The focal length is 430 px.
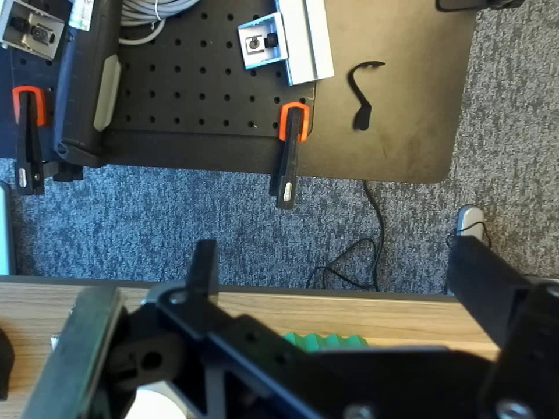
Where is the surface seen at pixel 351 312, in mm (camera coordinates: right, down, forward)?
(84, 121, 505)

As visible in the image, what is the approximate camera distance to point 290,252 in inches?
48.98

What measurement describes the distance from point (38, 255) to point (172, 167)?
989 mm

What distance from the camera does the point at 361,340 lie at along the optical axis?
0.508m

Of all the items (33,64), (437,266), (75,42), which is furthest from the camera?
(437,266)

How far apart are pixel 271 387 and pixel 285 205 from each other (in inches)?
13.61

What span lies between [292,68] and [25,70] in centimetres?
26.2

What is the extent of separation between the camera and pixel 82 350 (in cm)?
9.1

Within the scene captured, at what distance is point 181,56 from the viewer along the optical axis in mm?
416

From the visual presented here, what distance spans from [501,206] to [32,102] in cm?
119.8

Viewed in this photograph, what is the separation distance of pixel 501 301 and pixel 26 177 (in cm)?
41.9

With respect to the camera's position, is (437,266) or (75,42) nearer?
(75,42)

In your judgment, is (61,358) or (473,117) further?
(473,117)

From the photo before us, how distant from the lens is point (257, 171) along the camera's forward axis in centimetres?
45.5

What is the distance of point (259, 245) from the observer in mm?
1235

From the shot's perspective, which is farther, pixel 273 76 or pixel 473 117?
pixel 473 117

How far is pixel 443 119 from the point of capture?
1.515 feet

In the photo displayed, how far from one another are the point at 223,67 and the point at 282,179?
0.126 meters

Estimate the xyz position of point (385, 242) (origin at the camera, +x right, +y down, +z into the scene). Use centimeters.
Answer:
(30.3, 9.5, 124.9)

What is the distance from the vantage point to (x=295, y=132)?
42.4cm

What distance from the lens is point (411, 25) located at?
43.6 centimetres

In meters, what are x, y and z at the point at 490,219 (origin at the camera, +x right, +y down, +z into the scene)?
(0.594, 0.029, 1.239)

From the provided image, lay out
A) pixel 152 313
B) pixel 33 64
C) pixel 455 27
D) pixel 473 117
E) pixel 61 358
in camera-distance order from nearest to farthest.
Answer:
pixel 61 358
pixel 152 313
pixel 33 64
pixel 455 27
pixel 473 117
